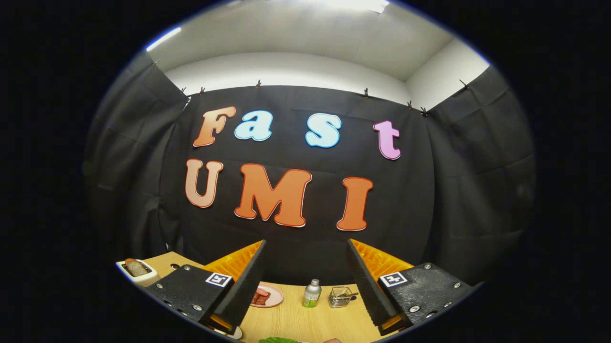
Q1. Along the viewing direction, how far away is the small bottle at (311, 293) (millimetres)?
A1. That's 394 millimetres.

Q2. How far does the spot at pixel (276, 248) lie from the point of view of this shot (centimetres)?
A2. Roughly 68.7 centimetres from the viewpoint.

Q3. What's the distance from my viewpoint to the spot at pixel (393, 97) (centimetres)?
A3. The spot at pixel (393, 97) sits about 186.4 centimetres away.

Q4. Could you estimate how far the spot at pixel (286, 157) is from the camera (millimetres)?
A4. Around 798 millimetres.

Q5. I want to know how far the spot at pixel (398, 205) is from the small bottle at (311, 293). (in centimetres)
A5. Around 66.6 centimetres.

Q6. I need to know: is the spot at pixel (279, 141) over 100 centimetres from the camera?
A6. No.

